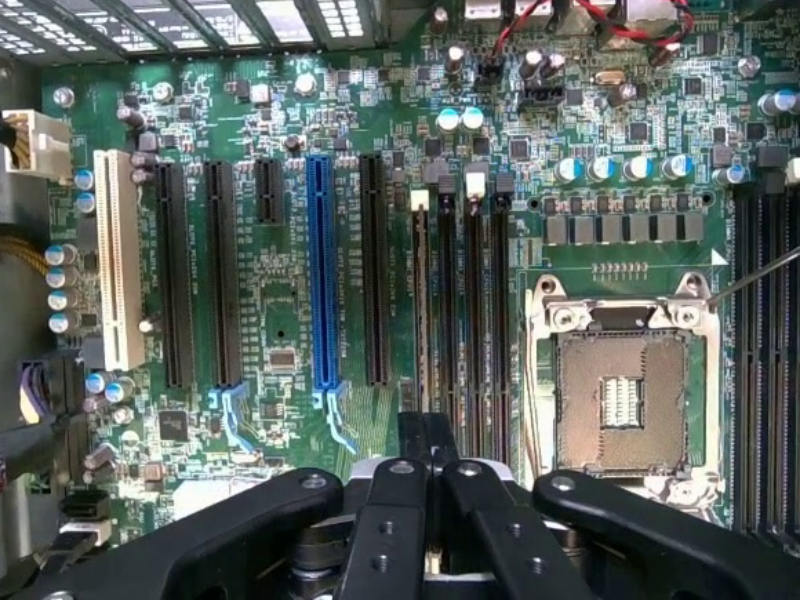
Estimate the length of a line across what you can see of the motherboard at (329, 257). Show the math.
Physical span ≈ 27.0 cm
Edge pixels: (60, 265), (734, 245)
Span in the image = sqrt((734 - 60)^2 + (265 - 245)^2) = 674 px
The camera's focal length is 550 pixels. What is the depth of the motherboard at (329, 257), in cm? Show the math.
Distance from the camera = focal length * physical span / span in the image = 550 * 27.0 / 674 = 22.0 cm
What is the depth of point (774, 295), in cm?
20.5
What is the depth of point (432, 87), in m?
0.213
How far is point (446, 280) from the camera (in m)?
0.214
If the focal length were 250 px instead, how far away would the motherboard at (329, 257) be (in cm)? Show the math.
Distance from the camera = focal length * physical span / span in the image = 250 * 27.0 / 674 = 10.0 cm
